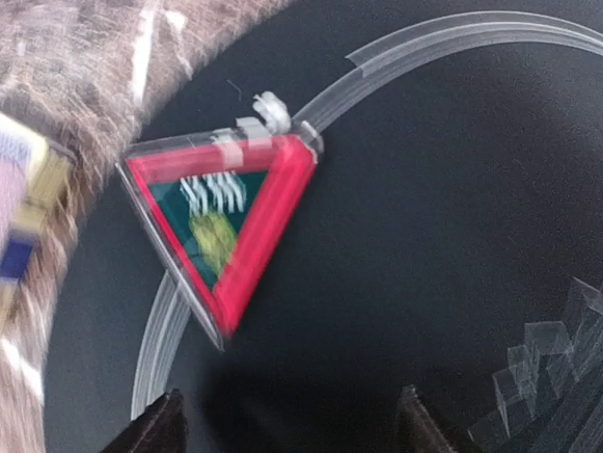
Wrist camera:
Prompt: camera to the spot at <570, 384> longer than camera to the spot at <2, 84>?
(A) No (B) Yes
Response: (A)

Prompt: From the camera, how far is the spot at <368, 451>?
(A) 325mm (B) 99mm (C) 55mm (D) 180mm
Response: (B)

Prompt: Depth reading at the spot at <107, 79>?
(A) 128mm (B) 28mm (C) 60mm
Response: (A)

Prompt: How far do you reckon the spot at <2, 84> is from the spot at <562, 77>?
(A) 95mm (B) 56mm (C) 162mm (D) 276mm
Response: (D)

Prompt: Let me know the depth of the spot at <562, 77>.
(A) 187mm (B) 49mm (C) 77mm (D) 120mm
Response: (D)

Prompt: what is distance between the spot at <89, 334> and the spot at <74, 205>
(A) 50mm (B) 75mm (C) 33mm (D) 114mm
Response: (A)

Prompt: How far from the camera would you say the spot at <74, 205> is?
(A) 26mm (B) 119mm (C) 56mm (D) 252mm
Response: (B)

